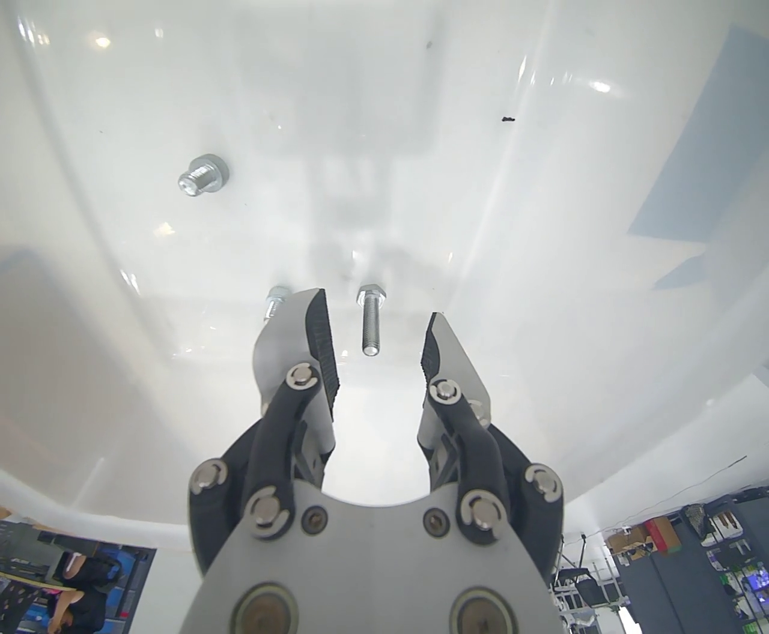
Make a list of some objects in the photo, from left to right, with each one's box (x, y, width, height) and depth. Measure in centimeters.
- silver metal bolt: [178, 154, 51, 43], 10.2 cm
- silver metal bolt: [189, 459, 39, 36], 6.9 cm
- silver metal bolt: [264, 286, 27, 36], 14.7 cm
- silver metal bolt: [357, 284, 29, 73], 14.2 cm
- silver metal bolt: [471, 498, 30, 33], 5.8 cm
- silver metal bolt: [524, 463, 39, 40], 7.1 cm

